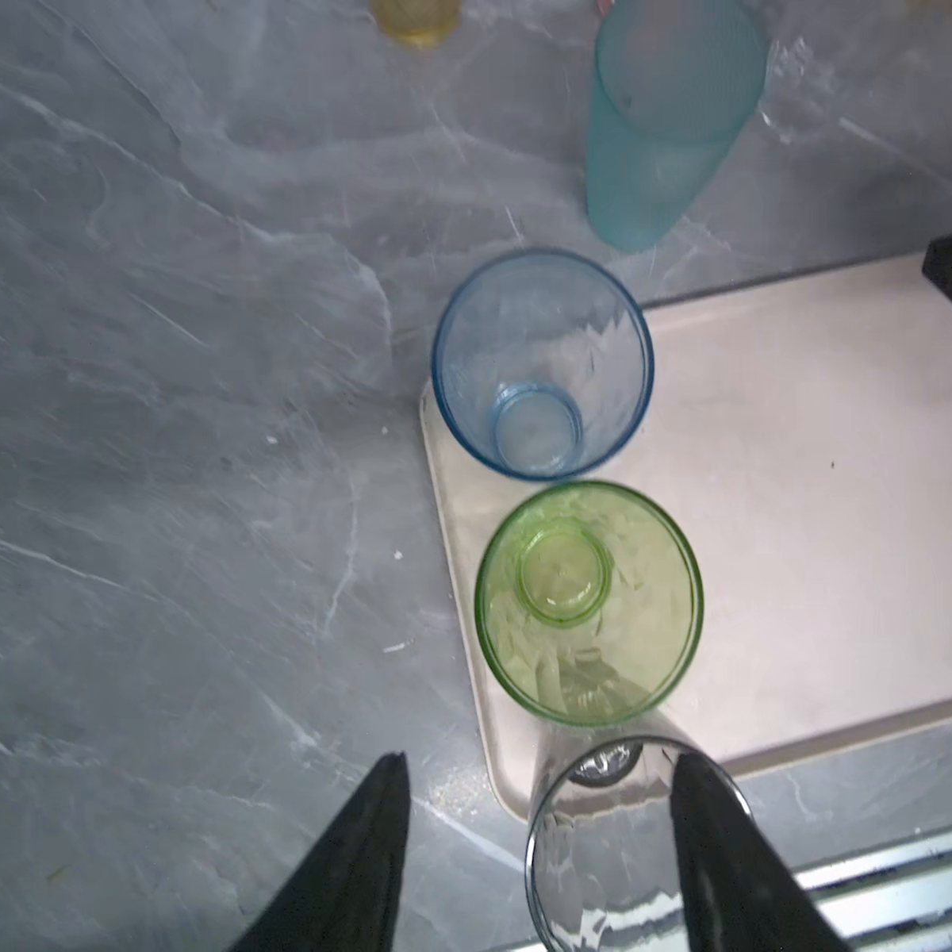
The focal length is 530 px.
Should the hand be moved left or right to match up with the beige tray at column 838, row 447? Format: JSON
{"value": "right"}
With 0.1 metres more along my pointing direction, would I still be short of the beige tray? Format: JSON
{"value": true}
